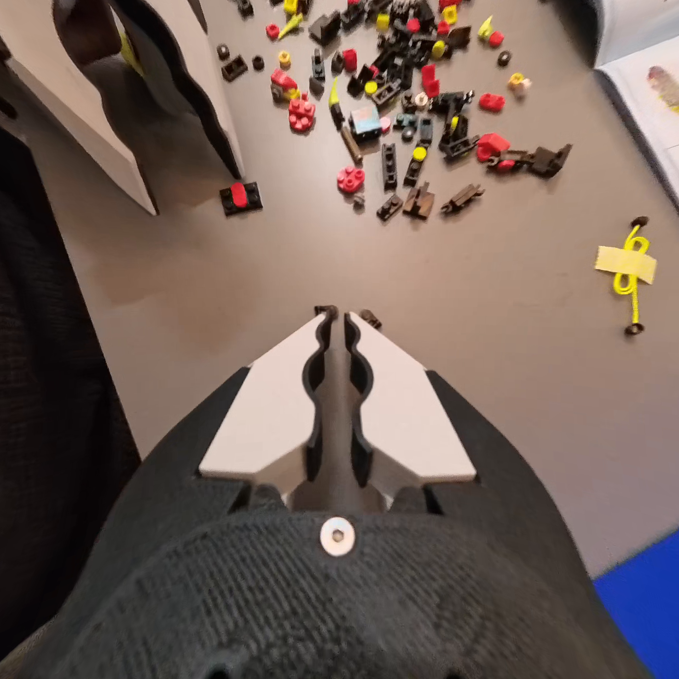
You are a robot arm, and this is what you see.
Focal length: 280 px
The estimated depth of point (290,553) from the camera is 2 inches.
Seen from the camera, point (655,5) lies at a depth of 7 inches.
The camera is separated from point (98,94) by 5 inches.
